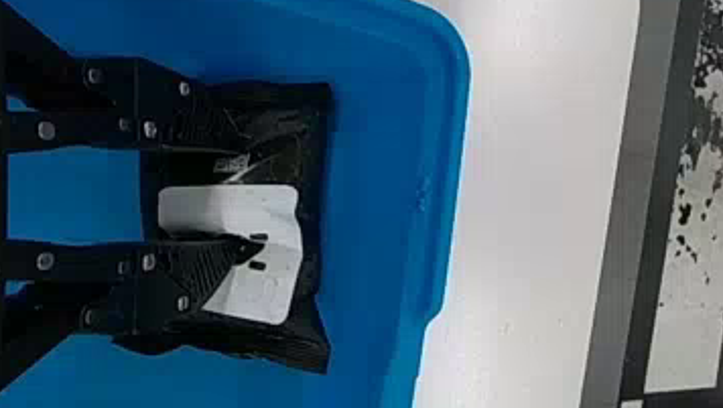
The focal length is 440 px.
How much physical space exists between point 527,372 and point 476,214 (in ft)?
0.38

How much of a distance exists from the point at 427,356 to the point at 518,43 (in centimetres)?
19.6

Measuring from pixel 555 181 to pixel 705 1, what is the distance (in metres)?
1.66

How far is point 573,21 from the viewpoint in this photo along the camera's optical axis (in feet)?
0.90

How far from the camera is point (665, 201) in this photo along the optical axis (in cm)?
142.4

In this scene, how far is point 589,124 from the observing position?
28.8 cm

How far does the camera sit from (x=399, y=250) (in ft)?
0.58

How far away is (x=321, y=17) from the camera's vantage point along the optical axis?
0.15 metres

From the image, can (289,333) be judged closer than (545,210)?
Yes

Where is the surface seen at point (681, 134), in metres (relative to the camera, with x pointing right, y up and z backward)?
(1.073, 0.232, -1.422)

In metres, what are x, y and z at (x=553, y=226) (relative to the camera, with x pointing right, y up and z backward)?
(0.126, -0.015, -0.285)

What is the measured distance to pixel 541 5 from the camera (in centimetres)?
26.5

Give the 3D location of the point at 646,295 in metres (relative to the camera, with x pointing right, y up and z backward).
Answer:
(0.956, -0.307, -1.436)

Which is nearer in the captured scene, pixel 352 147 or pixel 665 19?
pixel 352 147

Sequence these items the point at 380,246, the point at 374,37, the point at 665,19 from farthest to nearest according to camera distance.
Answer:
the point at 665,19 → the point at 380,246 → the point at 374,37

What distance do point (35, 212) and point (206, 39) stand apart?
103 mm

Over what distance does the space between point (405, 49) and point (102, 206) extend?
0.15m

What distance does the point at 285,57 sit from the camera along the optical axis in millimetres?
184

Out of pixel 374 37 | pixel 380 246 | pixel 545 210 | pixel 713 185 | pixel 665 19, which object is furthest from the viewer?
pixel 713 185

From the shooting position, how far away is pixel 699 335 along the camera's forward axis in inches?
61.24

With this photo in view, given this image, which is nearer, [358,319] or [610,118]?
[358,319]

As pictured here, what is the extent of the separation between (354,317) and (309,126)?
3.51 inches

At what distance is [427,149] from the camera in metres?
0.17
